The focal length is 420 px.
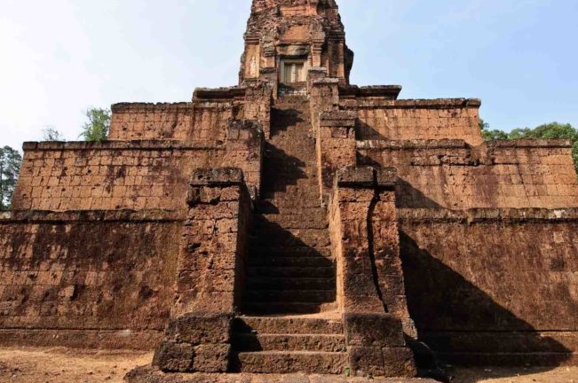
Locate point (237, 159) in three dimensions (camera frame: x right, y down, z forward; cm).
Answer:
(-121, -77, 982)

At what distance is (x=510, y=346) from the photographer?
23.0 feet

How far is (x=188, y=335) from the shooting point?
16.7 feet

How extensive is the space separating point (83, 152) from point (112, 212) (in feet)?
16.0

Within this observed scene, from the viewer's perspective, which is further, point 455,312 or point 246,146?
point 246,146

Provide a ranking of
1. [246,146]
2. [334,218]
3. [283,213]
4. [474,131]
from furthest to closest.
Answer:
[474,131]
[246,146]
[283,213]
[334,218]

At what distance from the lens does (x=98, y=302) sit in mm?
7446

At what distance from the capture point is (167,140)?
39.5 ft

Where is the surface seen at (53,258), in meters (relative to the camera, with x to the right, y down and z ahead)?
(-4.44, 1.26, 7.87)

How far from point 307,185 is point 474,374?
4.99 meters

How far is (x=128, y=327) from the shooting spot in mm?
7232

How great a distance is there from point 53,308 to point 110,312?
1.07 metres

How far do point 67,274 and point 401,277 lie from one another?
5.96 meters

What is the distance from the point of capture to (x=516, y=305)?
7.34m

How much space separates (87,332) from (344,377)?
4.82 meters

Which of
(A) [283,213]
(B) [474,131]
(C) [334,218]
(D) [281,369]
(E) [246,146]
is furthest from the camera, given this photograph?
(B) [474,131]

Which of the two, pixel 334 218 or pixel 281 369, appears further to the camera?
pixel 334 218

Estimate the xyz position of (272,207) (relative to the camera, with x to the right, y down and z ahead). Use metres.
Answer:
(-0.34, 0.33, 8.49)

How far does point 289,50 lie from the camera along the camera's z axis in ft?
61.6

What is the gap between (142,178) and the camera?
11620 mm

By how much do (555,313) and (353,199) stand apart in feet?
14.2

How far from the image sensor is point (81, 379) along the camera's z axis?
568cm
